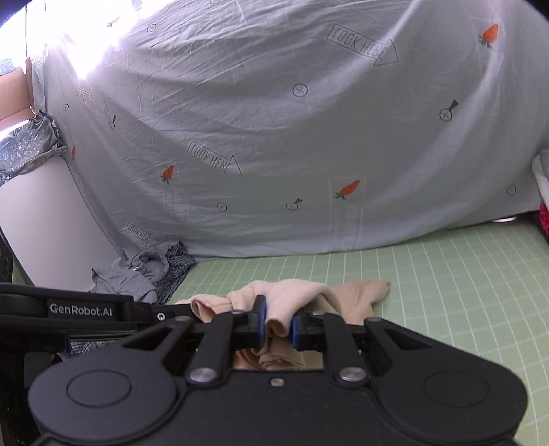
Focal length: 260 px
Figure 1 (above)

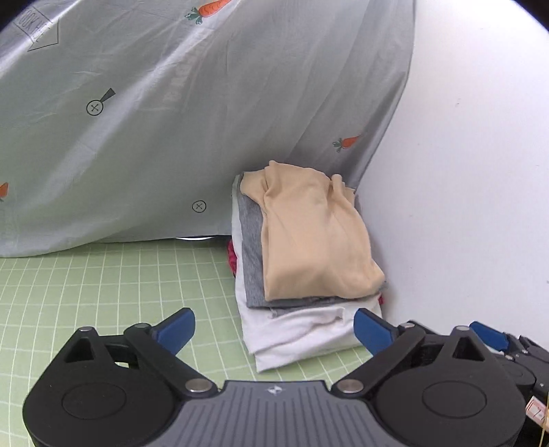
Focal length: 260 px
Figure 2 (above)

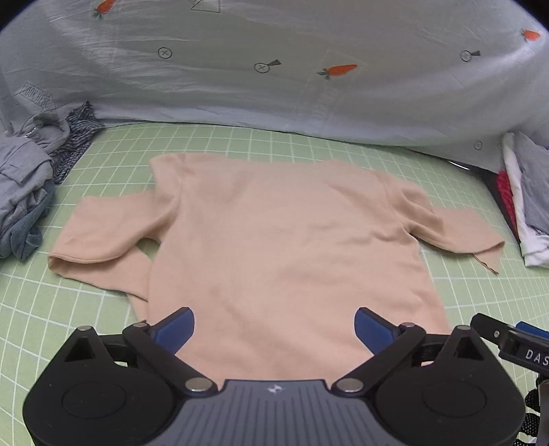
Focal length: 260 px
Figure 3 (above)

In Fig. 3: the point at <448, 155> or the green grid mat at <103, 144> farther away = The point at <448, 155>
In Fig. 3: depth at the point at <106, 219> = 12.1 inches
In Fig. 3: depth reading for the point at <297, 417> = 2.0 inches
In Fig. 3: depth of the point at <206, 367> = 8.7 inches
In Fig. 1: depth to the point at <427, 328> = 14.0 inches
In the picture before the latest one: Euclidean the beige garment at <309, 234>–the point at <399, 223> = 8.7 inches
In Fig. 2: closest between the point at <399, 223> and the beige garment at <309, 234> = The beige garment at <309, 234>
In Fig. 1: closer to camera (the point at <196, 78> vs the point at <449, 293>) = The point at <449, 293>
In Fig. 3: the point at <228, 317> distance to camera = 10.0 inches
